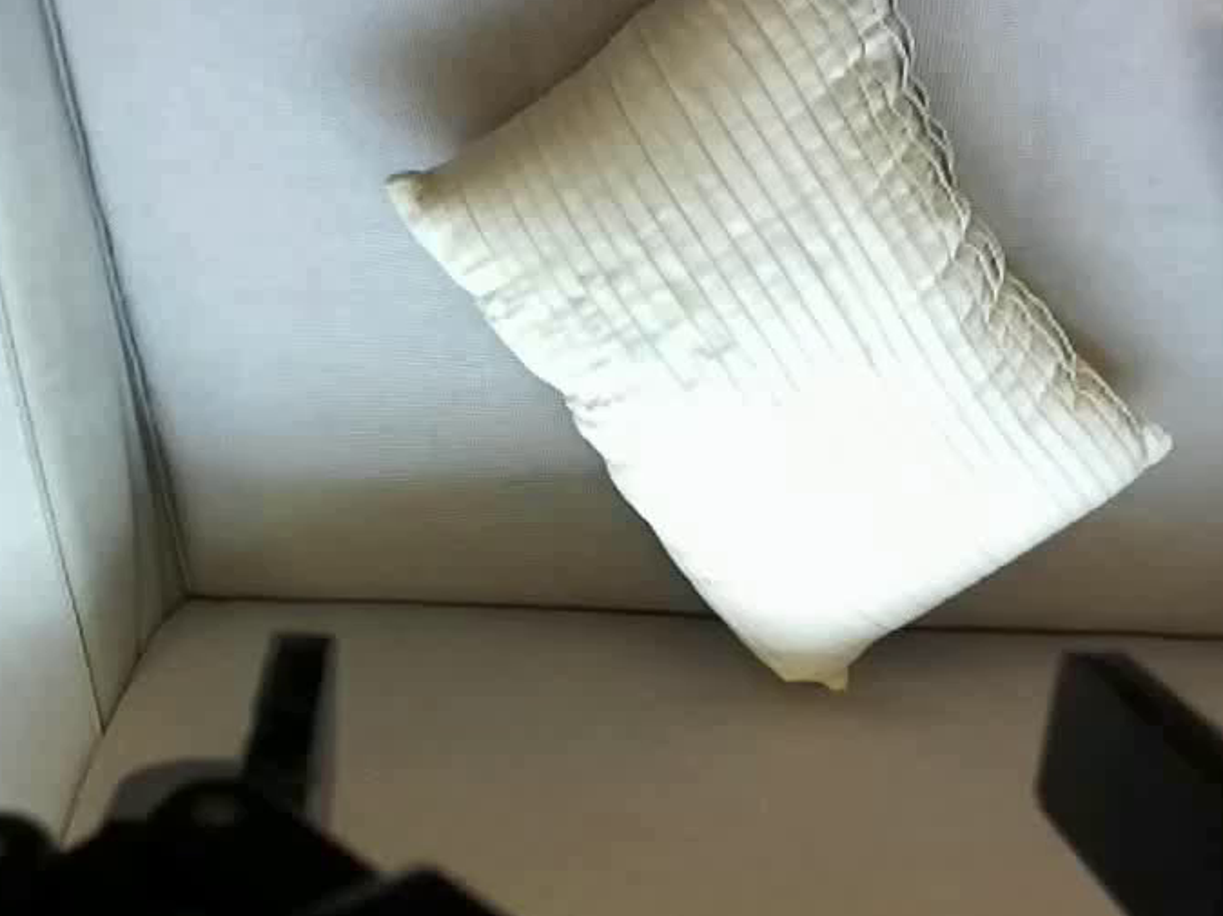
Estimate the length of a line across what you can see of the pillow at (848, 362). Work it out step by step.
Real size ≈ 37.2 cm
Opposite edges: (611, 42), (999, 565)
Size in pixels = √((999 − 611)² + (565 − 42)²) = 651 px
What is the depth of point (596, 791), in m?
0.808
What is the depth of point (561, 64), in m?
0.771
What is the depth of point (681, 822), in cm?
78.0
